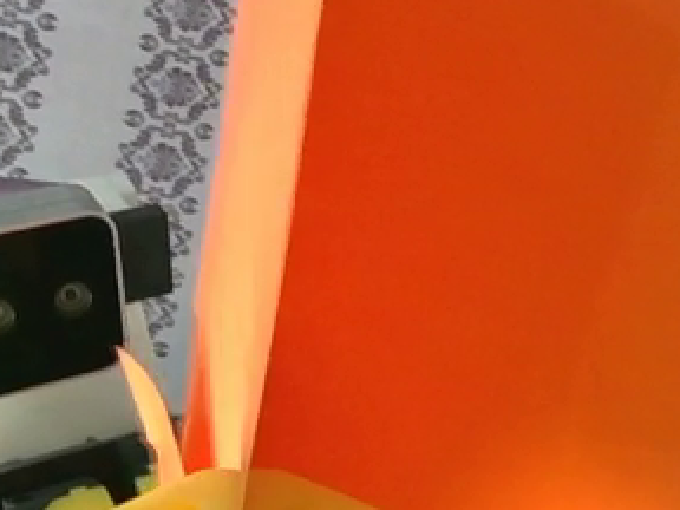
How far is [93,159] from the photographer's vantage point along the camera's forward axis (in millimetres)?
696

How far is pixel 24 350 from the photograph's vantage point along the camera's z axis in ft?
0.643

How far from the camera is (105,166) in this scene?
2.296ft

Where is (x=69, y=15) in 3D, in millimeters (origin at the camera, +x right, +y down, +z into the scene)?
(-202, -179, 668)

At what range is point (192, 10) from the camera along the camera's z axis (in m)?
0.694

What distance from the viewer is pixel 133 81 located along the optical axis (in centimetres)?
69.3

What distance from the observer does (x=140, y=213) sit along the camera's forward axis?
0.196 metres

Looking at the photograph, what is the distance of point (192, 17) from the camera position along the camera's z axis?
695 millimetres

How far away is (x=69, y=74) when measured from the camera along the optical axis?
677mm

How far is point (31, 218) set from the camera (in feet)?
0.615
